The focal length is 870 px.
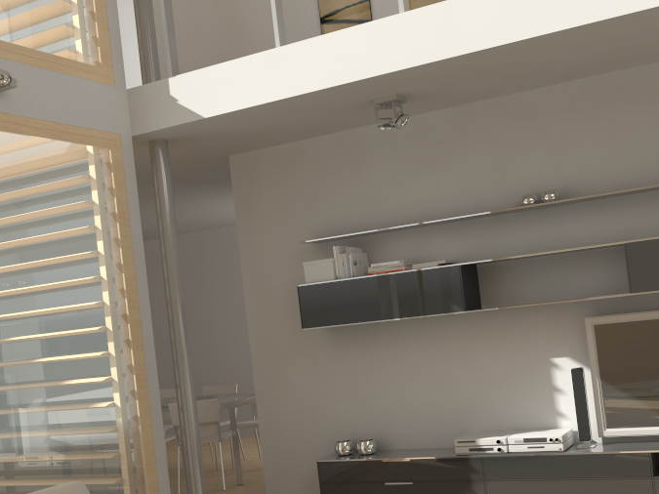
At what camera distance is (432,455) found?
5481 mm

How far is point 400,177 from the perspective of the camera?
5891mm

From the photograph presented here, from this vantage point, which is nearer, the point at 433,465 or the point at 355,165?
the point at 433,465

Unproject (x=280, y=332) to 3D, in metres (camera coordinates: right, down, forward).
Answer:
(-0.36, 0.63, 6.35)

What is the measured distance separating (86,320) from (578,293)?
2948 mm

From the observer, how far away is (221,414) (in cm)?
927

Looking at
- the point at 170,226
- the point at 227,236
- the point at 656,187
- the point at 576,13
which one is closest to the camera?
the point at 576,13

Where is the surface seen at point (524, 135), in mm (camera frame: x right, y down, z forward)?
(1239, -709, 5469)

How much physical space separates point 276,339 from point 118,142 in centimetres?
183

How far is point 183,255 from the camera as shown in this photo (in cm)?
1161

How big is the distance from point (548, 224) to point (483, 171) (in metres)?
0.55

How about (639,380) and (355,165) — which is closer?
(639,380)

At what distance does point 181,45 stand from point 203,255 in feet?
16.2

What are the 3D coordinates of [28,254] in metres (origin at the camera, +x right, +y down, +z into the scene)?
(-1.61, 0.04, 4.76)

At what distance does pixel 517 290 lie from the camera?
5.47 meters

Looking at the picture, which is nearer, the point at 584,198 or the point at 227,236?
the point at 584,198

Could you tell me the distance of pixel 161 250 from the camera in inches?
226

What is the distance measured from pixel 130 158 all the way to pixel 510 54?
246cm

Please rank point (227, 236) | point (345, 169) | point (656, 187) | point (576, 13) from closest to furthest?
point (576, 13) → point (656, 187) → point (345, 169) → point (227, 236)

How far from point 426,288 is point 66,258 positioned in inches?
84.8

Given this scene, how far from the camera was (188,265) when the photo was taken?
37.9 ft

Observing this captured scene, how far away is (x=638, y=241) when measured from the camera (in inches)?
190

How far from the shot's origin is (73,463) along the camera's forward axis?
15.8ft
